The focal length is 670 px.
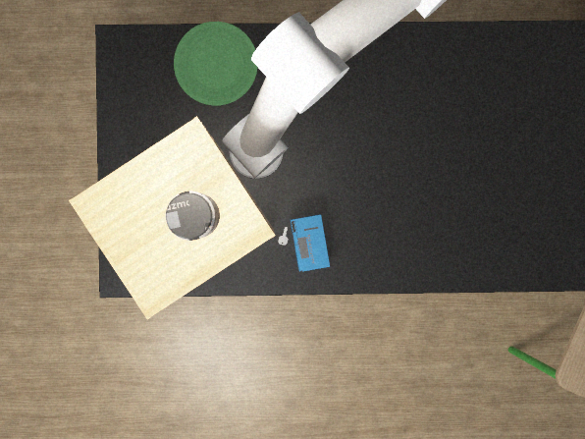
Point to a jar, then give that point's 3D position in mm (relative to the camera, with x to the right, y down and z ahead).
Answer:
[191, 215], at (-156, -6, 1026)

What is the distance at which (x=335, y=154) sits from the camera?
5.684ft

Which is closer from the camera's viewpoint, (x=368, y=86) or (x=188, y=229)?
(x=188, y=229)

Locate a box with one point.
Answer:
[309,243]

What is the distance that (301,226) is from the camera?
5.485 ft

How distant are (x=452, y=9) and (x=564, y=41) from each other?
93.2 cm

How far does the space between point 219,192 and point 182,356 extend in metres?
1.569

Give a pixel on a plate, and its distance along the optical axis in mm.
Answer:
(215, 63), 1716 mm

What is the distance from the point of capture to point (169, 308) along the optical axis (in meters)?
2.578

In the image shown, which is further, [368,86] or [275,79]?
[368,86]

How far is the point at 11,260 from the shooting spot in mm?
2555

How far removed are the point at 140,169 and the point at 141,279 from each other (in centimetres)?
19.1

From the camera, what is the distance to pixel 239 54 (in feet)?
5.629

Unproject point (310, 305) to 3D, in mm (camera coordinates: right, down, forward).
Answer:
(71, 337, 2598)

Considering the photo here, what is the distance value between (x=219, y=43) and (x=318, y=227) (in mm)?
539

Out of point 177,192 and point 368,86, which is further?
point 368,86

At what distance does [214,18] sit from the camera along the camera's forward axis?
8.450 feet

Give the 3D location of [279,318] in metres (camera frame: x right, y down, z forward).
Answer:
(-0.052, 0.387, 2.594)

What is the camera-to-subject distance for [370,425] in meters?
2.610

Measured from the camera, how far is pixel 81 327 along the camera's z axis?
2.567 meters
